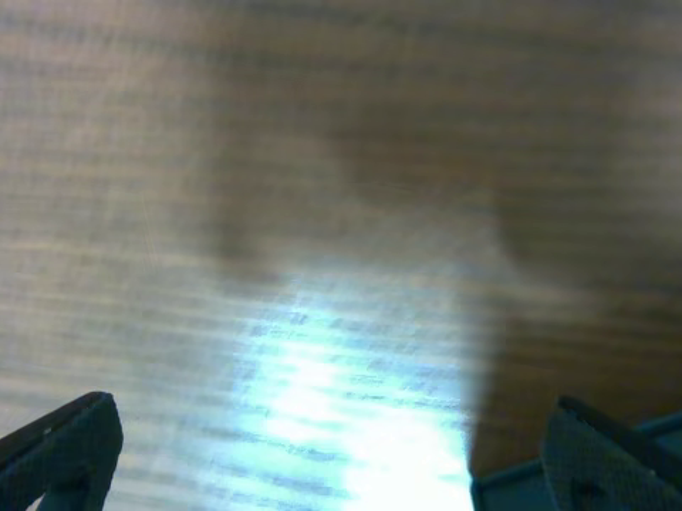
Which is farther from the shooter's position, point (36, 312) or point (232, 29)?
point (36, 312)

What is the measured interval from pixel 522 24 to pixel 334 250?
0.255ft

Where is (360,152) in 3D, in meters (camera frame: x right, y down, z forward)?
(0.005, -0.029, 0.130)

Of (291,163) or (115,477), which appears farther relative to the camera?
(115,477)

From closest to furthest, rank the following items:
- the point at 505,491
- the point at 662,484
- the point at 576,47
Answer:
the point at 662,484 < the point at 576,47 < the point at 505,491

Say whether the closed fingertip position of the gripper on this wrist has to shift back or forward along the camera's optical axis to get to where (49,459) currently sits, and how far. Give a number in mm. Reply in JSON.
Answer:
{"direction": "back", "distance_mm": 21}

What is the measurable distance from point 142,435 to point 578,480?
0.432 feet

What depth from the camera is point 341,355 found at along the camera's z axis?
14.1 cm

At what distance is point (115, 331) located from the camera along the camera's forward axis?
5.79 inches

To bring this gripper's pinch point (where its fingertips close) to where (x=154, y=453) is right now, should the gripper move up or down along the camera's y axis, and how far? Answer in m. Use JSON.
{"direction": "down", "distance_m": 0.033}

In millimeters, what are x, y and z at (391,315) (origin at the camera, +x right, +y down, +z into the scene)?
(15, 18, 137)

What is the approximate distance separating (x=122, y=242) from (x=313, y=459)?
92 millimetres

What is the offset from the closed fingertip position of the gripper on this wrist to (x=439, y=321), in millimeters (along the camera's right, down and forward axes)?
(33, -14, 41)

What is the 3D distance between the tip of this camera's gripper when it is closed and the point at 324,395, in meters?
0.050

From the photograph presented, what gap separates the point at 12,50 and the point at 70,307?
0.263 ft

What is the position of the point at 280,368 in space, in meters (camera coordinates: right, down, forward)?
(-0.019, 0.035, 0.144)

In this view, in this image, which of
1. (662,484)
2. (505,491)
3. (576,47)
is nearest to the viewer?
(662,484)

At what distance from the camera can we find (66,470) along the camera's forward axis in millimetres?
79

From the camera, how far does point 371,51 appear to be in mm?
125

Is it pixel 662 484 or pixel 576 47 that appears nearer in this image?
pixel 662 484

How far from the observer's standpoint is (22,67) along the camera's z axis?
13.5cm

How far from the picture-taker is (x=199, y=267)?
140mm

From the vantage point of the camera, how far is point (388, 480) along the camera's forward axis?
0.147 meters

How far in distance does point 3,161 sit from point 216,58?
76 mm

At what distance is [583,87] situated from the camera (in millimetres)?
121

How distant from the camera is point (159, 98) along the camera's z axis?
133 millimetres
